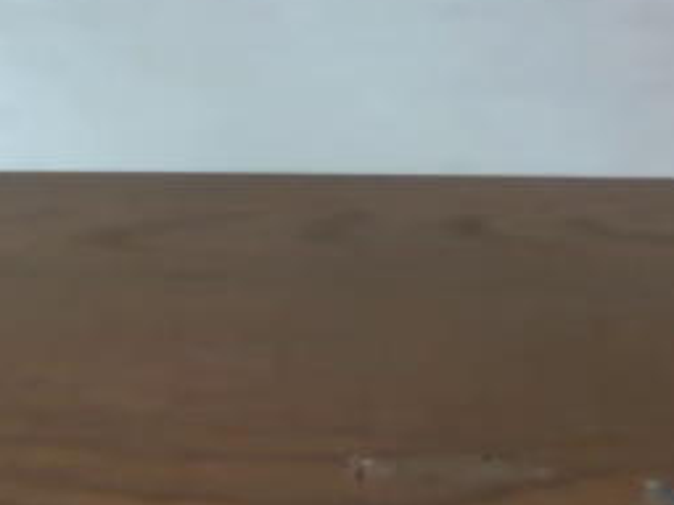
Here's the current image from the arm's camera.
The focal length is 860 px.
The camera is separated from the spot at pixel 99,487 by 33.4 cm.
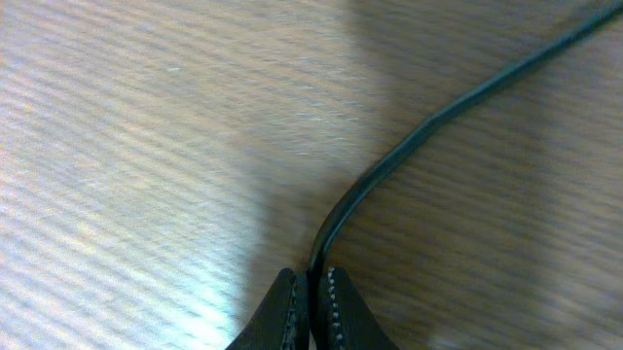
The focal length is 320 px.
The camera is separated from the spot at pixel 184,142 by 10.6 cm.
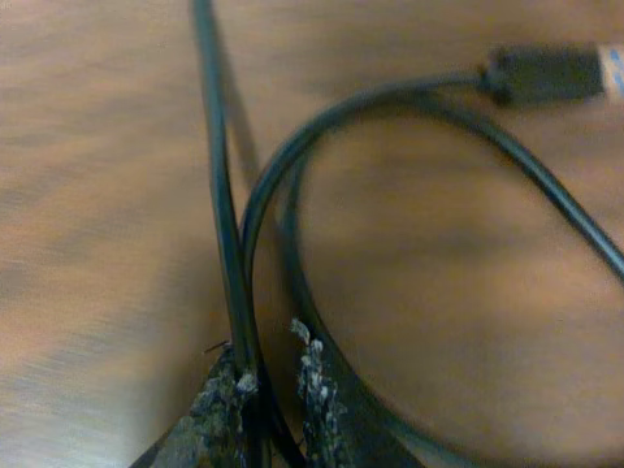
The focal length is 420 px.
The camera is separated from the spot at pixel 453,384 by 10.6 cm.
